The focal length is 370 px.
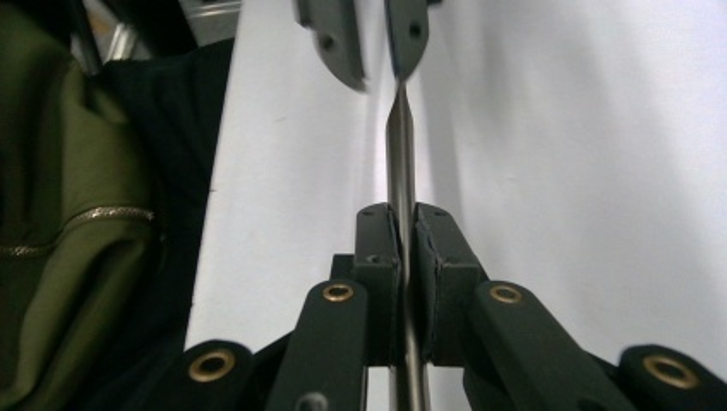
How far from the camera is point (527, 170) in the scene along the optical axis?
147 mm

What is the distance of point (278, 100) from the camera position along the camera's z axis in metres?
0.181

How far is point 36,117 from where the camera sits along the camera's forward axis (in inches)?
9.49

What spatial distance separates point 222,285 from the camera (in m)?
0.149

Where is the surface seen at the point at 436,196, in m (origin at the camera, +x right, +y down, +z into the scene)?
(0.029, -0.004, 0.149)

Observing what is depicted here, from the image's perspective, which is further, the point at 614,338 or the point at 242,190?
the point at 242,190

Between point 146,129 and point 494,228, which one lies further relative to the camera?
point 146,129

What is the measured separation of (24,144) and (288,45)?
0.184 meters

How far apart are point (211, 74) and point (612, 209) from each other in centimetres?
26.2

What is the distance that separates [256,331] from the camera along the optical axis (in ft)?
0.458

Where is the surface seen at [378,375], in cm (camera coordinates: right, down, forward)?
(0.4, 5.0, 10.8)

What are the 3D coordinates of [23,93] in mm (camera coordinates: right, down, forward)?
(-218, -72, 238)

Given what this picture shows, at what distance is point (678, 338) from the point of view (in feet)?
0.388

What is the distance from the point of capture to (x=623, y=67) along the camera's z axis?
6.22 inches

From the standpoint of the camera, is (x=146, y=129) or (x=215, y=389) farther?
(x=146, y=129)

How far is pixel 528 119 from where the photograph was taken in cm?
15.6

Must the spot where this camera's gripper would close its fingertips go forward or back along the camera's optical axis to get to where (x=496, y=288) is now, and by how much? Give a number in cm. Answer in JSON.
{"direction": "back", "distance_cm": 4.2}

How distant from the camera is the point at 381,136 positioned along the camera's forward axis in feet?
0.537

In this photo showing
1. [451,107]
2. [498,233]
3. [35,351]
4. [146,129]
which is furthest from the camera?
[146,129]

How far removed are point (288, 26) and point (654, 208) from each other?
186mm

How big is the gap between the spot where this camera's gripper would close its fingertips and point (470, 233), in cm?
4.3

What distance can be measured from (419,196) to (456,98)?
0.164 feet

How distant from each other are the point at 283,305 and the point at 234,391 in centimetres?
9.4

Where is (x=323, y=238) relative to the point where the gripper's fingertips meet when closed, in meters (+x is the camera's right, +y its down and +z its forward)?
(-0.025, 0.007, 0.037)

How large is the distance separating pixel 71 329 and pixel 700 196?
31.3 cm

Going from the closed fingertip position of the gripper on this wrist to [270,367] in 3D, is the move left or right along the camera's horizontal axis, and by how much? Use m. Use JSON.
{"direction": "left", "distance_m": 0.024}

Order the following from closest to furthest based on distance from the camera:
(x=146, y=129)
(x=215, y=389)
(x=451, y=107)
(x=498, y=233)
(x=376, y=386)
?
(x=215, y=389), (x=376, y=386), (x=498, y=233), (x=451, y=107), (x=146, y=129)
